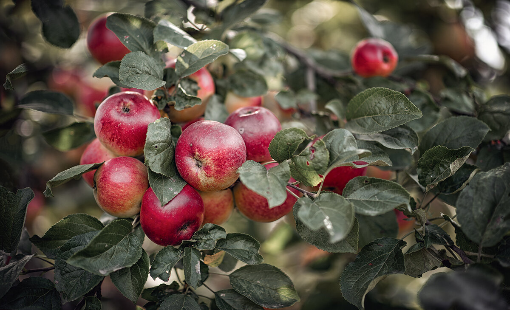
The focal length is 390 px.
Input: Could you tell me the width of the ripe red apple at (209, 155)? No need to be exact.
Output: 7 cm
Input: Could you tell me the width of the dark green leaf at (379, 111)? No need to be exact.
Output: 5 cm
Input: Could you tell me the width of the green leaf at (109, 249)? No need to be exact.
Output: 4 cm
